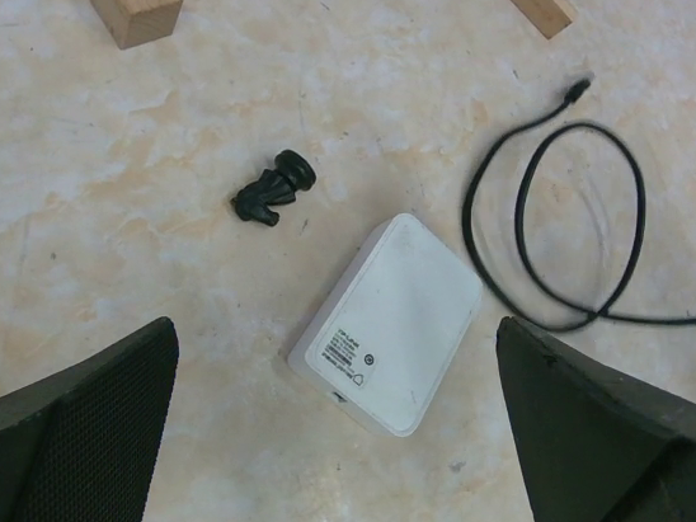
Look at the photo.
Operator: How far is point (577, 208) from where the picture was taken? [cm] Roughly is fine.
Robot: I'd estimate 40 centimeters.
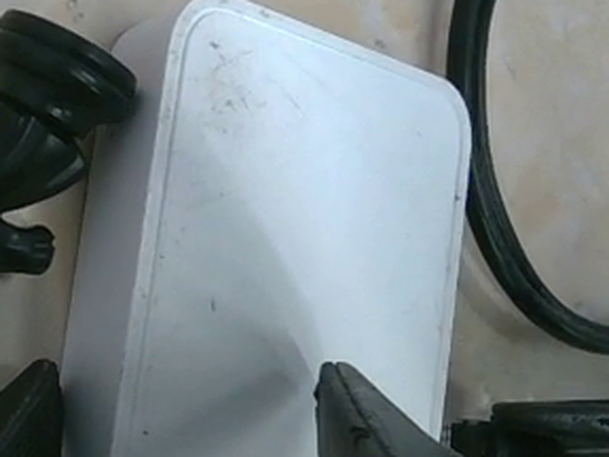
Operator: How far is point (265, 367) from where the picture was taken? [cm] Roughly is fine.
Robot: I'd estimate 15 centimeters.
